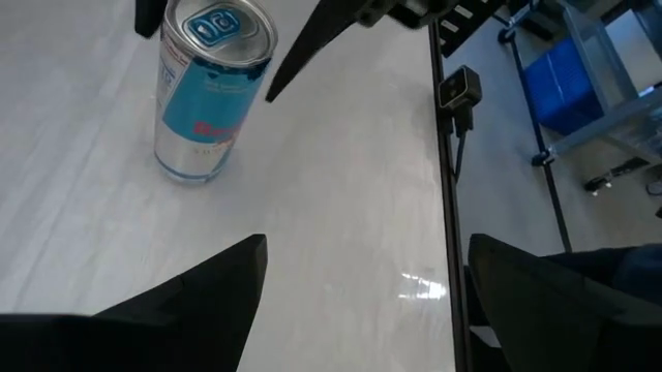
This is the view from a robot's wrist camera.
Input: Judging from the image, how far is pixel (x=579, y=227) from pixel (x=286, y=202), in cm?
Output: 241.6 cm.
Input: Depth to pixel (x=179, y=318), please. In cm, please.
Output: 6.0 cm.
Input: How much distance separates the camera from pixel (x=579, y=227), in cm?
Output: 209.1 cm.
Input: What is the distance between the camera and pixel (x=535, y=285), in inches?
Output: 2.9 in.
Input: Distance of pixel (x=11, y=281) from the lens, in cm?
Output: 19.1 cm.
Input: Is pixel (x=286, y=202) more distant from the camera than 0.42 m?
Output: No.
